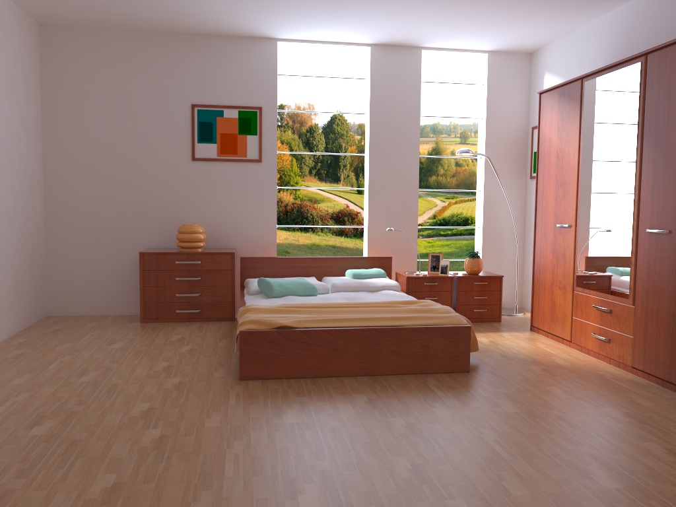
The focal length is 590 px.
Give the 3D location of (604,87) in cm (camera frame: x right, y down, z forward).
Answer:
(180, -112, 395)

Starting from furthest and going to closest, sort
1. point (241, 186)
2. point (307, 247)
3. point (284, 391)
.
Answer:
point (307, 247) > point (241, 186) > point (284, 391)

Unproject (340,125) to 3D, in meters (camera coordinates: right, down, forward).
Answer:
(0.03, -1.69, 7.73)

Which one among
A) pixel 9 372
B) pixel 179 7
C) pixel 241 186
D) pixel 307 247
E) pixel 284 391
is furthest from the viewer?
pixel 307 247

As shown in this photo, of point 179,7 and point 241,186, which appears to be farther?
point 241,186

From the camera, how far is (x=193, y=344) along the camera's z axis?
4.33 meters

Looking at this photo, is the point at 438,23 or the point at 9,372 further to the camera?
the point at 438,23

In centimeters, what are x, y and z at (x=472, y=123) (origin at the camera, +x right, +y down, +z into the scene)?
(176, -171, 767)

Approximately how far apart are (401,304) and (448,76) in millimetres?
4511

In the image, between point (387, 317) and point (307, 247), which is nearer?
point (387, 317)

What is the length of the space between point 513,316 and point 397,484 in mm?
3753

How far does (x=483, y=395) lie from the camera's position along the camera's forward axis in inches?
127

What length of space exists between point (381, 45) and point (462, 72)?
236 centimetres

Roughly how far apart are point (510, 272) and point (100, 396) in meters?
4.26

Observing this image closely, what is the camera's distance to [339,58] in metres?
7.66

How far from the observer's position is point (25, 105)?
15.8 feet

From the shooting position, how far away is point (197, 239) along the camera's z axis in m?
5.19

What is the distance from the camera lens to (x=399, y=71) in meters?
5.69

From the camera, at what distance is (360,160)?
7.78m

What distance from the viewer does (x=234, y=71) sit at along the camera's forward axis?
17.8 ft

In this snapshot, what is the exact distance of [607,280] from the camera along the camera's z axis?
3926 mm

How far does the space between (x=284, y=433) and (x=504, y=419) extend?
1.07 m

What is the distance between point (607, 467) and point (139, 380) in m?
2.48
